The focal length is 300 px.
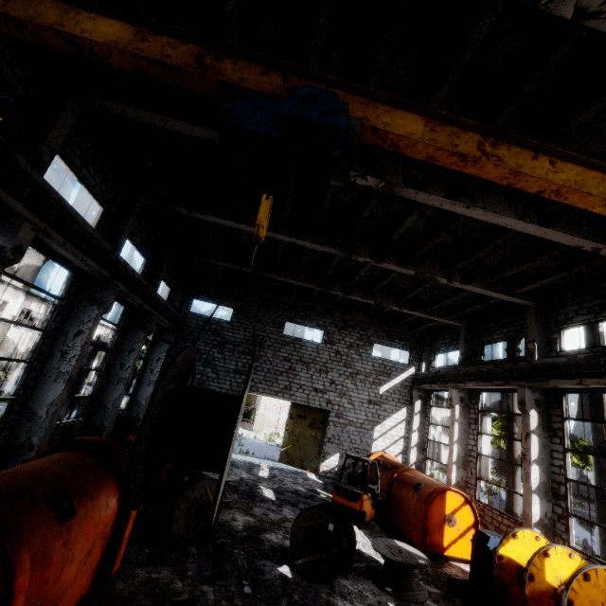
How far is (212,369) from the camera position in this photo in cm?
1925

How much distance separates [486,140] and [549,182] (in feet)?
3.86

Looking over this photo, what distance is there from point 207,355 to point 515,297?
55.6ft

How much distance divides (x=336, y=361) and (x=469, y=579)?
1267 cm

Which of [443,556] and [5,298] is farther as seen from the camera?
[5,298]

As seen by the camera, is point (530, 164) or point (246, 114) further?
point (530, 164)

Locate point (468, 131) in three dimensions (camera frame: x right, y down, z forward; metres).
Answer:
(2.70, -2.81, 4.96)

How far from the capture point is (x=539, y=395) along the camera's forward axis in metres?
12.0

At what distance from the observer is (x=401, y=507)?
12.3 metres

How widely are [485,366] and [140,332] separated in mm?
16697

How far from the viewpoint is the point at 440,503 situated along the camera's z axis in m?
11.0

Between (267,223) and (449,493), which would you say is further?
(449,493)

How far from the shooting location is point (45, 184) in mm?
6828

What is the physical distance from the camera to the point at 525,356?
44.5ft

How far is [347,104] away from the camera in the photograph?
4480 mm

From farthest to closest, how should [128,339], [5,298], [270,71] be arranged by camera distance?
1. [5,298]
2. [128,339]
3. [270,71]

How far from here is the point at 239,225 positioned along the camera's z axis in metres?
12.2

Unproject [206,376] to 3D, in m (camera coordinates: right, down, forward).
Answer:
(-6.05, 4.62, 19.08)

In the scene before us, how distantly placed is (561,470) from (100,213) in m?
18.9

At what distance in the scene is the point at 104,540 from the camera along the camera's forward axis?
5.63m

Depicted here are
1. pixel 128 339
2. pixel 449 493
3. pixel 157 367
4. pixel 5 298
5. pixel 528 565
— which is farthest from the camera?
pixel 5 298

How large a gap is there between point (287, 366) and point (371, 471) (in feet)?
25.3

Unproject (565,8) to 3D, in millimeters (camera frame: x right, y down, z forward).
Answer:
(3791, -4241, 4371)
